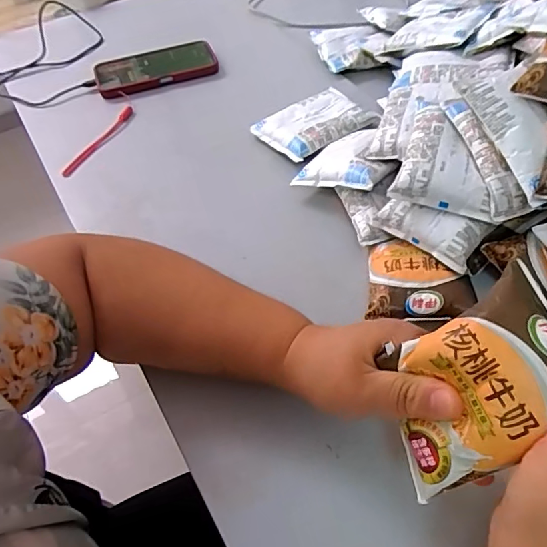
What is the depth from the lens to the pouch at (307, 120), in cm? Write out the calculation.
Opposite edges: (250, 129), (379, 116)
True size across the view ~ 15.6 cm
Size in the image = sqrt((379 - 250)**2 + (129 - 116)**2) = 130 px
Focal length ~ 480 px
Distance = focal length * true size / size in the image = 480 * 15.6 / 130 = 57.6 cm
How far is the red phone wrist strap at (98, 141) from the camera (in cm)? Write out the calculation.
Opposite edges: (133, 107), (63, 177)
True size across the view ~ 12.5 cm
Size in the image = sqrt((133 - 63)**2 + (177 - 107)**2) = 99 px
Distance = focal length * true size / size in the image = 480 * 12.5 / 99 = 60.6 cm
